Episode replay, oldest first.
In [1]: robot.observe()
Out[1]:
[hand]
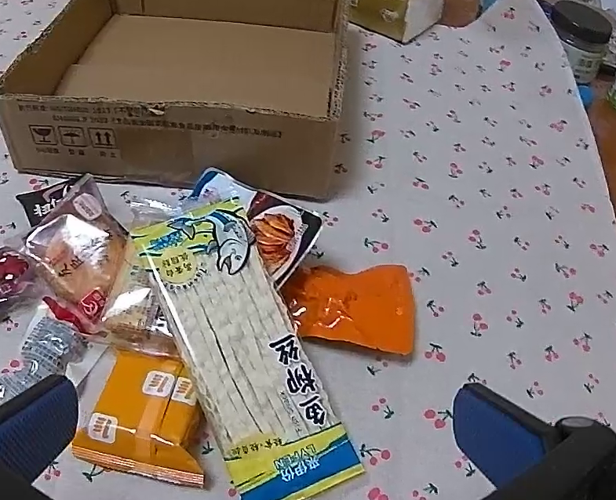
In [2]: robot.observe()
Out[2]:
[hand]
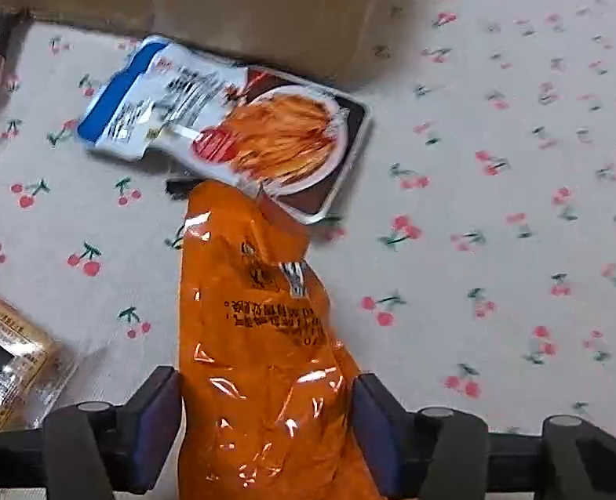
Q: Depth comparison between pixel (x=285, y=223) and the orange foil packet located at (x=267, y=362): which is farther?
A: Pixel (x=285, y=223)
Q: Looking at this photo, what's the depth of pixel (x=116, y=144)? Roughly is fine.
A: Around 23 cm
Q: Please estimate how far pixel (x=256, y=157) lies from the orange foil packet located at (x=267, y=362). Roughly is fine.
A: Around 11 cm
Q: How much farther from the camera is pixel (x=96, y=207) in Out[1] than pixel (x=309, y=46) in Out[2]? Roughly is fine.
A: 11 cm
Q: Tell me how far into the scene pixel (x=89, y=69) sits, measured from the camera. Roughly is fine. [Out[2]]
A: Around 26 cm
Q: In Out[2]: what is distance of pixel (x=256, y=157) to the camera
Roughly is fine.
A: Around 23 cm
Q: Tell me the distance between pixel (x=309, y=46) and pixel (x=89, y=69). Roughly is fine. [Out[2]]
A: Around 11 cm
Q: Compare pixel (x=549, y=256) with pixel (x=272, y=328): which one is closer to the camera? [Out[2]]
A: Pixel (x=272, y=328)
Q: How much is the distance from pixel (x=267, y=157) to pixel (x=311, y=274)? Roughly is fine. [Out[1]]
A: Around 9 cm
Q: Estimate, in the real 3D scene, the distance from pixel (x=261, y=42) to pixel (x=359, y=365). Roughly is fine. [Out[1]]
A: Around 36 cm
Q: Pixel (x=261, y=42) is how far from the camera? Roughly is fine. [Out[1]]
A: Around 56 cm
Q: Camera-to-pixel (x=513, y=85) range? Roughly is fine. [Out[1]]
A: Around 58 cm
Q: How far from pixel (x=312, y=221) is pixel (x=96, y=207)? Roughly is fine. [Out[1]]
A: Around 14 cm
